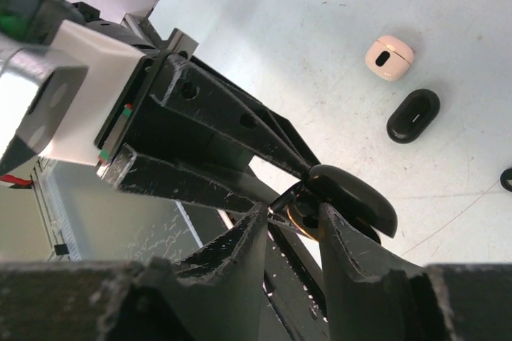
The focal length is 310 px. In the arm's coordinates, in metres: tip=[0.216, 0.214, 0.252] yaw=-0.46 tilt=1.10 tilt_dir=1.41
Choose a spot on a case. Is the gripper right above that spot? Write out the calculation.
Case: at (359, 199)
Where the gripper would land: (303, 207)
Gap right in the picture ≈ 0.033 m
Gap up in the picture ≈ 0.004 m
Picture right, in the arm's axes = (cos(yaw), sin(yaw)) = (cos(-0.46), sin(-0.46)) = (0.896, -0.444)
Picture up, in the arm's axes = (-sin(yaw), cos(yaw)) = (0.444, 0.896)
Move = gap right × picture right + gap up × picture up = 0.033 × (0.896, -0.444) + 0.004 × (0.444, 0.896) = (0.031, -0.011) m
Target = tip + move = (0.216, 0.214) + (0.031, -0.011) = (0.247, 0.203) m
Distance to move = √(0.031² + (-0.011)²) = 0.033 m
Lined up (within 0.02 m)? 0.033 ≥ 0.02, so no
